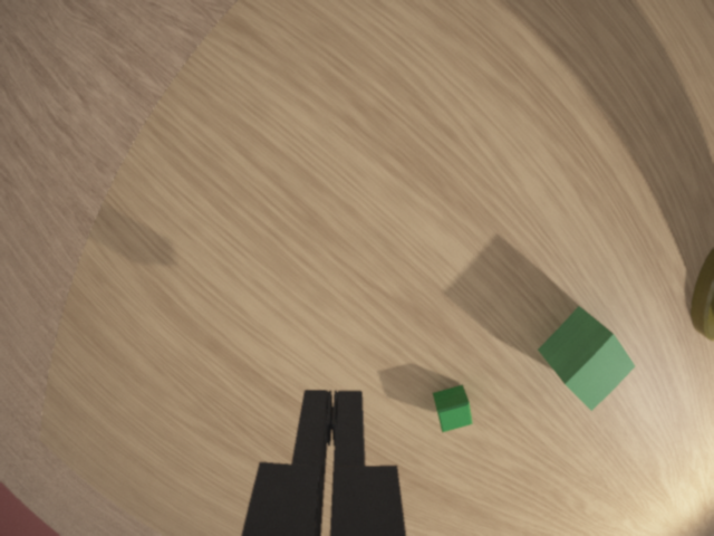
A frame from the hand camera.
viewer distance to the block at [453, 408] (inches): 7.5
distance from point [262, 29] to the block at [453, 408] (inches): 9.5
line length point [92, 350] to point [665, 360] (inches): 18.9
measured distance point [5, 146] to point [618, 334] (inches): 65.2
